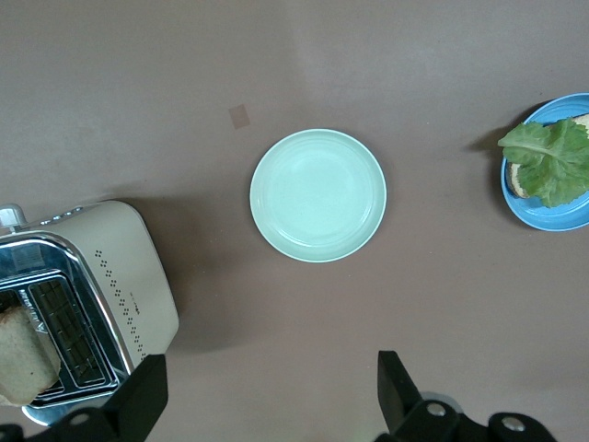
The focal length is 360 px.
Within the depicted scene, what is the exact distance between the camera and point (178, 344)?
2.027 feet

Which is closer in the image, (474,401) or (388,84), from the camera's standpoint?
(388,84)

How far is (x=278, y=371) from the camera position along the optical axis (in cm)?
63.5

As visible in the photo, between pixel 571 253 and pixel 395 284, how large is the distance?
0.29 m

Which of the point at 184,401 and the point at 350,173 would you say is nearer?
the point at 350,173

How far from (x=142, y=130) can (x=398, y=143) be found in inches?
14.79

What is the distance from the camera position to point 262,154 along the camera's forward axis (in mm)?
527

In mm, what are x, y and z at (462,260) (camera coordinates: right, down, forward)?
(267, 57, 575)

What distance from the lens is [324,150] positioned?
515mm

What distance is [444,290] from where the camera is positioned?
590 mm

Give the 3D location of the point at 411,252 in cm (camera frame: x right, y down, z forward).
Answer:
(18.4, 4.5, 57.1)

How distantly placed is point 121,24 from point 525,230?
2.189 ft

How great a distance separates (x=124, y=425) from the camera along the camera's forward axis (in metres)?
0.11

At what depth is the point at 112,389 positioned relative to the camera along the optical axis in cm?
42.9

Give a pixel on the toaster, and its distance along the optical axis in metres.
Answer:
(93, 295), 0.393 metres

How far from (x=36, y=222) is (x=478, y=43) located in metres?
0.63

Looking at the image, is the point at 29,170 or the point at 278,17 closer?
the point at 278,17

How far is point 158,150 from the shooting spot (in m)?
0.53
